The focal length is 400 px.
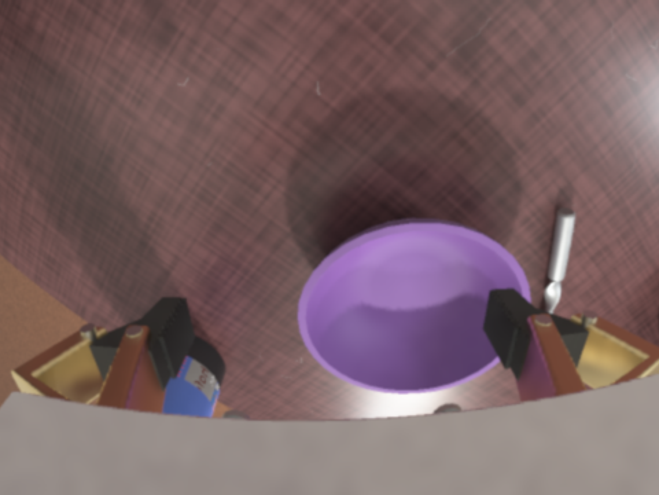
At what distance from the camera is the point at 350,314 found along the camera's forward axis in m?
0.175

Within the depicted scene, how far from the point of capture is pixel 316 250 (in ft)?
0.546

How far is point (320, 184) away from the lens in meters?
0.149

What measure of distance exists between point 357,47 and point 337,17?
0.041ft

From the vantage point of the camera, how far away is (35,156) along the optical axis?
15.1cm

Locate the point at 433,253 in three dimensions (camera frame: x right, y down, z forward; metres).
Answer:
(0.042, 0.003, 0.157)

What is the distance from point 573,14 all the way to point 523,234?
0.090 m

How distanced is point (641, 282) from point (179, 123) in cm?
22.8

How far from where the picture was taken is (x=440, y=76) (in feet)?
0.401

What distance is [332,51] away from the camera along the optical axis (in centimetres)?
12.1

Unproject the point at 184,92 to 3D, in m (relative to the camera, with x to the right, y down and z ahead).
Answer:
(-0.054, -0.057, 0.133)

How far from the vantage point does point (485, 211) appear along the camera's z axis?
14.9 centimetres

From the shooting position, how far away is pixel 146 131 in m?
0.142

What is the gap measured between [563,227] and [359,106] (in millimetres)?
93

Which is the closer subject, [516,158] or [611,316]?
[516,158]

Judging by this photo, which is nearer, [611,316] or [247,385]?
[611,316]
